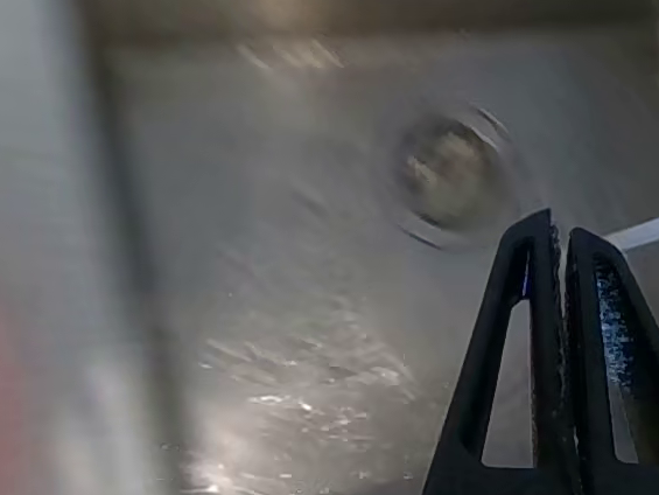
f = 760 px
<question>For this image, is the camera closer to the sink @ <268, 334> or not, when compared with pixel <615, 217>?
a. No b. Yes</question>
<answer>b</answer>
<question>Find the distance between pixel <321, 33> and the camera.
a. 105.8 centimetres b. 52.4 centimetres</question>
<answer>b</answer>
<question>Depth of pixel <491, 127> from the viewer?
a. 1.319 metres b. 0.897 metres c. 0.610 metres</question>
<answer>c</answer>
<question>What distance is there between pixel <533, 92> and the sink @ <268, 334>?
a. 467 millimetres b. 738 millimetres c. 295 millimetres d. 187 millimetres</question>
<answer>c</answer>
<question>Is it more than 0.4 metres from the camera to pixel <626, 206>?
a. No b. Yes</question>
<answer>b</answer>
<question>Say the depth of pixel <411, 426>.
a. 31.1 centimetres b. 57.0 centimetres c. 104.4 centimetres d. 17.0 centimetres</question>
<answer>b</answer>
